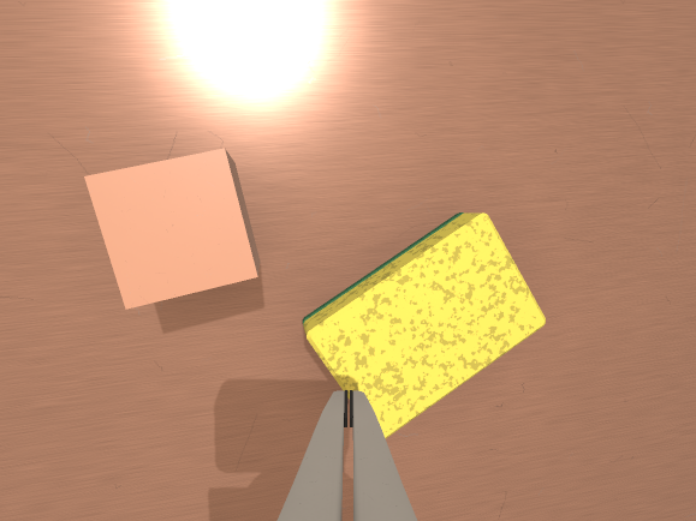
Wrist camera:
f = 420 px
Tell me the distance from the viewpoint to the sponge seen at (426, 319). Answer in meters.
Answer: 0.198m
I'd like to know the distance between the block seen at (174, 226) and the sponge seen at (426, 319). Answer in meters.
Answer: 0.117m
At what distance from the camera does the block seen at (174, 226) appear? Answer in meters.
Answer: 0.152m
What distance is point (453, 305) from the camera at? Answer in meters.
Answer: 0.199m
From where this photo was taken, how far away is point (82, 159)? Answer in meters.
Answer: 0.188m
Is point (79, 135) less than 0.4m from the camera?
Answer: Yes
